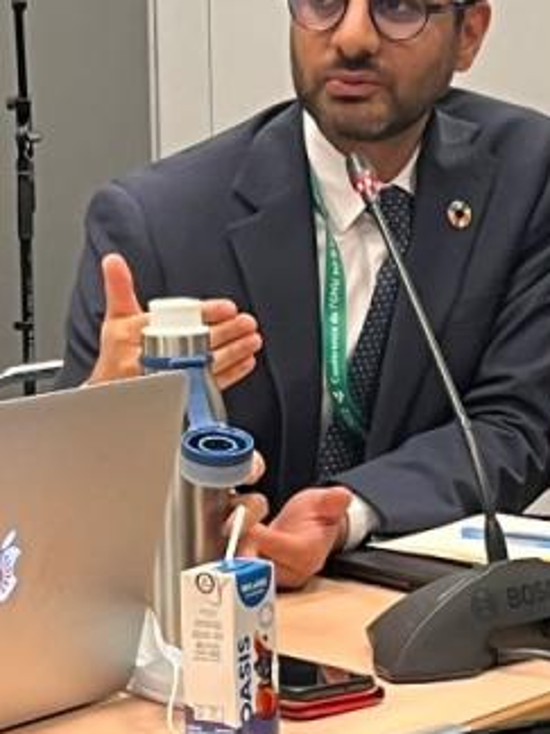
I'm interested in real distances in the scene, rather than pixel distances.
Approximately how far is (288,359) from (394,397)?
0.12 m

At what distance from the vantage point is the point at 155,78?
12.9 feet

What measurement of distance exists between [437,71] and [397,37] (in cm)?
9

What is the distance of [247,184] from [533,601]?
30.0 inches

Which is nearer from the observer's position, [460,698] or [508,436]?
[460,698]

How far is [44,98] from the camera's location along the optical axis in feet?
12.4

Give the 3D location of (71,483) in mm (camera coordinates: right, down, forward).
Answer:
(-137, 78, 1407)

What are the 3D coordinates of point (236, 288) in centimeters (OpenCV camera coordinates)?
(-4, -8, 220)

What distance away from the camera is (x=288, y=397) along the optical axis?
86.0 inches

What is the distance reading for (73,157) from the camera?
3835 mm

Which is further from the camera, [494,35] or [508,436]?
[494,35]

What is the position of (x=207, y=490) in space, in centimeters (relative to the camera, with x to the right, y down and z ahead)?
(-5, 9, 157)

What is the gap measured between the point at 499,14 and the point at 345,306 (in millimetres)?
1458

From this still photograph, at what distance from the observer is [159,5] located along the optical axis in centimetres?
392

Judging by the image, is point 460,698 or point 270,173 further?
point 270,173

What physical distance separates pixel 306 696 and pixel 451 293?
0.85 metres

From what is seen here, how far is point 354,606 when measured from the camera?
180 cm

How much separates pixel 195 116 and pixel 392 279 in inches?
70.4

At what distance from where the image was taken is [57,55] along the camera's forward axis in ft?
12.4

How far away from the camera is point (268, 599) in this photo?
4.56 feet

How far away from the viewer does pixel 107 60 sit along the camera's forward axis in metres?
3.87

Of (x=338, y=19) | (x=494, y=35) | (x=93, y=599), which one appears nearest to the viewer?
(x=93, y=599)

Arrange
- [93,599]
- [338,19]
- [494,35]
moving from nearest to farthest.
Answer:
[93,599], [338,19], [494,35]
